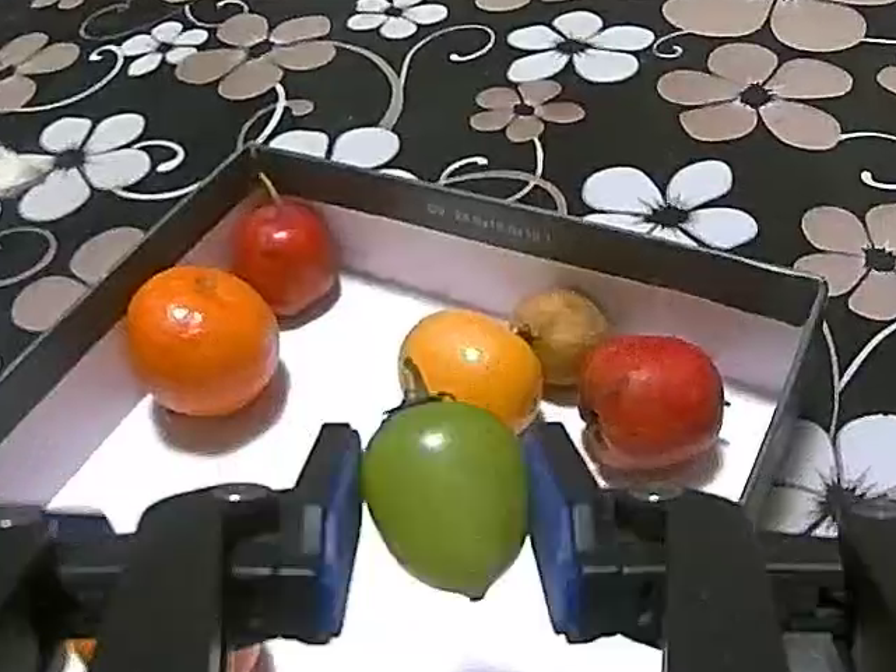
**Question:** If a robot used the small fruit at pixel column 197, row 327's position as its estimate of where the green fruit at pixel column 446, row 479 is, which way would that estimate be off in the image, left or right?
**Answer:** Left

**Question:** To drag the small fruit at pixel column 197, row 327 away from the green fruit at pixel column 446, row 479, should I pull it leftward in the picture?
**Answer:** Yes

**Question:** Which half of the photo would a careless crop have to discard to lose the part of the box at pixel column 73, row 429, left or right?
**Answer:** Left

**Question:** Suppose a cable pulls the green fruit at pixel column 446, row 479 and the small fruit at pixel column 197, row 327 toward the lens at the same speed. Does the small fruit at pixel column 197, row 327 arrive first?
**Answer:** No

